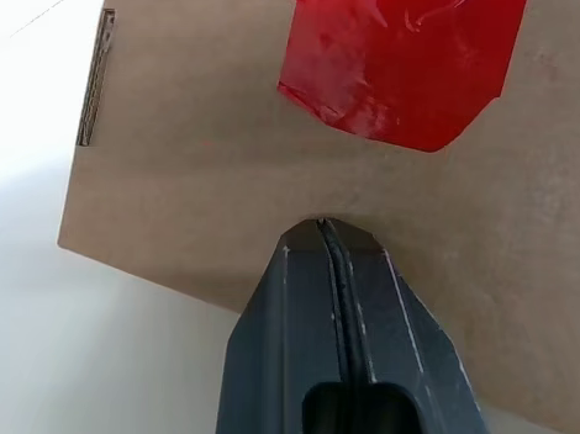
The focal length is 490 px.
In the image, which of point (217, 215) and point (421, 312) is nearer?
point (421, 312)

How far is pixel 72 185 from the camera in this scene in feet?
0.369

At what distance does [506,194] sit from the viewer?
0.087 metres

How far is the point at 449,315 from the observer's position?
91 millimetres

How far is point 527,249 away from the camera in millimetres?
87

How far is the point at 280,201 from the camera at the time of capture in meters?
0.099

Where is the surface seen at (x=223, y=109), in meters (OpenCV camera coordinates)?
(-0.014, -0.022, 0.101)

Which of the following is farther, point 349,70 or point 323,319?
point 349,70

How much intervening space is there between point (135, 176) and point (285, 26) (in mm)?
46

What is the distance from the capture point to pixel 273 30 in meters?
0.094

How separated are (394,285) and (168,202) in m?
0.056

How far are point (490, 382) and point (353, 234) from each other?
3.7 cm

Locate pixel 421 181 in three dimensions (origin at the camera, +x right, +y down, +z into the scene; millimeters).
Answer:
(24, -7, 90)

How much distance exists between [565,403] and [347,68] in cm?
7.2

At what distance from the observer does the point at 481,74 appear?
3.32 inches

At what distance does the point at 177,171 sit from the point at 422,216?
0.052m

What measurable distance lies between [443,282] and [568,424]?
1.25 inches

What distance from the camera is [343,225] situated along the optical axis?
0.091m

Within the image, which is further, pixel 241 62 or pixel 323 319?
pixel 241 62

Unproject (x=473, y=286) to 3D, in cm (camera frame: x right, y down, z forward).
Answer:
(3.4, 1.3, 9.0)

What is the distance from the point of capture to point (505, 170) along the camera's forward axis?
86 mm
